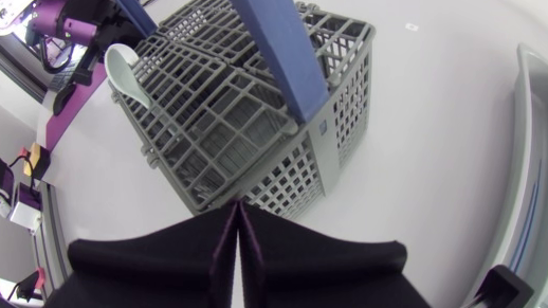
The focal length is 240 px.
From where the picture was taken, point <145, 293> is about 3.5 centimeters away.
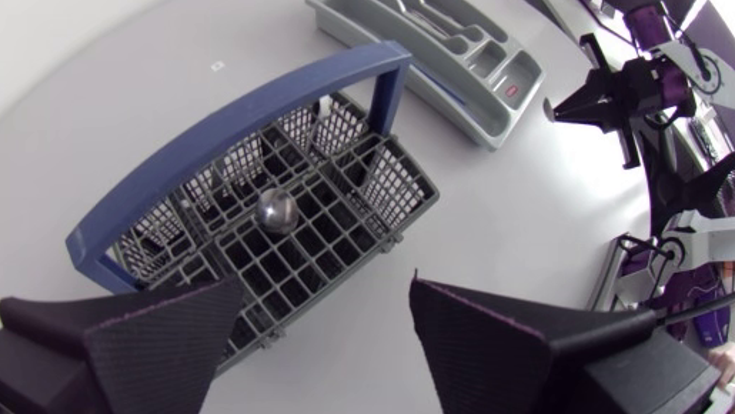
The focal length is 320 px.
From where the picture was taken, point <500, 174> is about 41.9 centimeters away.
